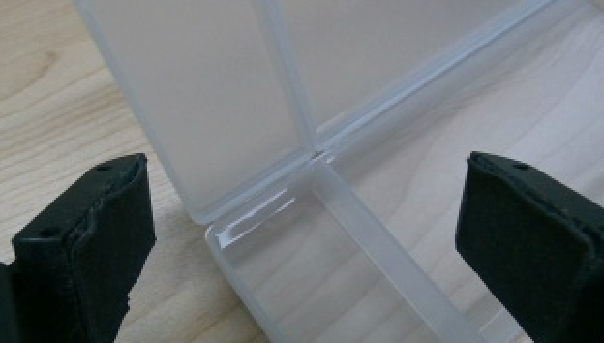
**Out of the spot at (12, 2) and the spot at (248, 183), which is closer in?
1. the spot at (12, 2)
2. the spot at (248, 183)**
2

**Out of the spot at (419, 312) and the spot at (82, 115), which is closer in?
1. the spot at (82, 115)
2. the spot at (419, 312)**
2

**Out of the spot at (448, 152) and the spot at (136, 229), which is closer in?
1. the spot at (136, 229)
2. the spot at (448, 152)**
1

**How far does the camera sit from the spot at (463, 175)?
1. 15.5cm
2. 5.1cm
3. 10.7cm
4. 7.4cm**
1

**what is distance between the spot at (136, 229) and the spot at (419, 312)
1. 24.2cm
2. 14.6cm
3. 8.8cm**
3

